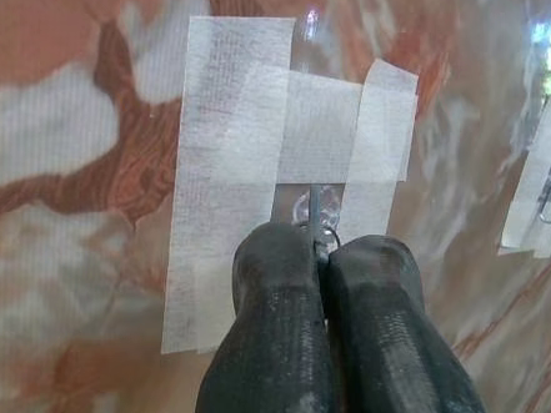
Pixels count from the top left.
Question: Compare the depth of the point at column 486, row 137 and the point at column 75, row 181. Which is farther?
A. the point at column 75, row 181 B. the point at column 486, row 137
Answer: B

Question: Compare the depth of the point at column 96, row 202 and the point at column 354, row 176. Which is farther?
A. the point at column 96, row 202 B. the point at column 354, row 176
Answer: B

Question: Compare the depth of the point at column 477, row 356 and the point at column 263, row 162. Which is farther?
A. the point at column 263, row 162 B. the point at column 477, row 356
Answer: B

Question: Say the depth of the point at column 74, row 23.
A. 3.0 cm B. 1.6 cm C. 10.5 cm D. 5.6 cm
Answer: C

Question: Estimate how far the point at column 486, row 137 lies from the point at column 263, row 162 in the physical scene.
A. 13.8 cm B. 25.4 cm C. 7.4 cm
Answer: A

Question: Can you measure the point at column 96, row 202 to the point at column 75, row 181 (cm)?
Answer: 0.7 cm

